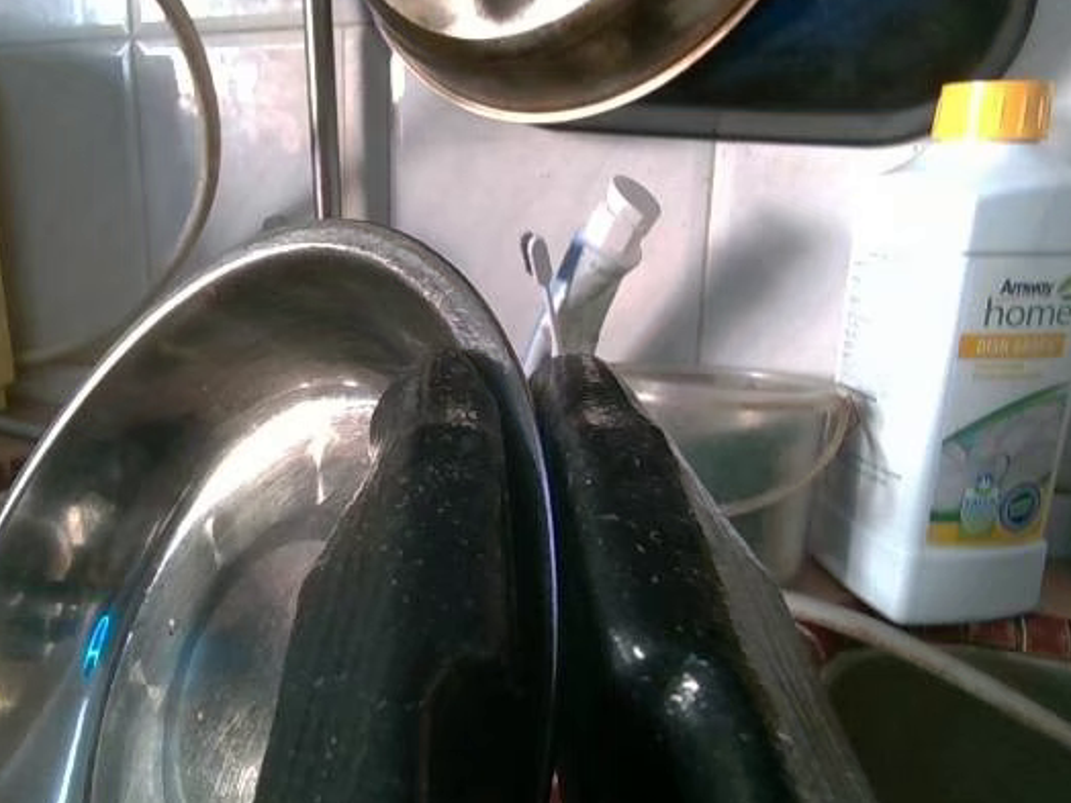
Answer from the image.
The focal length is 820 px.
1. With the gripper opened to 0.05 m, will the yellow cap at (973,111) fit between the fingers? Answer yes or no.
yes
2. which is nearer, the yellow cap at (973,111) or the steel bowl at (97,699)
the steel bowl
